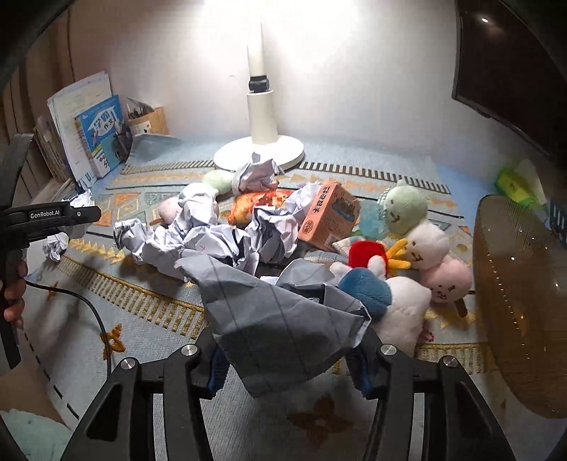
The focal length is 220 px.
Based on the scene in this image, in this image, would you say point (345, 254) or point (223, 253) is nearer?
point (223, 253)

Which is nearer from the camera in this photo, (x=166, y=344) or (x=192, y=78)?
(x=166, y=344)

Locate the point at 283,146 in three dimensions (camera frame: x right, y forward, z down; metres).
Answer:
(-0.004, 0.349, -0.180)

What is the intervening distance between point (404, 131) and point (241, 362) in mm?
450

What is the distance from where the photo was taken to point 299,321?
0.071 m

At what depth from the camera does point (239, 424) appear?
10.9 centimetres

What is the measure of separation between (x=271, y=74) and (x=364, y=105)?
0.602 feet

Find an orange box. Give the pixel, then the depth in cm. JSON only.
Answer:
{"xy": [329, 216], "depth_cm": 17.0}

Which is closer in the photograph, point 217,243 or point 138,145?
point 217,243

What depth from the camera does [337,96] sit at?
32.1 centimetres

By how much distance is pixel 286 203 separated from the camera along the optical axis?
0.200 meters

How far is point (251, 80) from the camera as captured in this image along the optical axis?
0.908 ft

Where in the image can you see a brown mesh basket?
[521,301]

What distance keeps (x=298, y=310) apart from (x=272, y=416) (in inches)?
3.90

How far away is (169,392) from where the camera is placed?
5.1cm

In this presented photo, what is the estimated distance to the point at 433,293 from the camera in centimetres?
14.8

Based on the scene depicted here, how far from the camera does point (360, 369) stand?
0.244 ft

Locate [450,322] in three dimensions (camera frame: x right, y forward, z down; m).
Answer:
(0.146, 0.145, 0.063)

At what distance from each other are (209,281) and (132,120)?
525mm
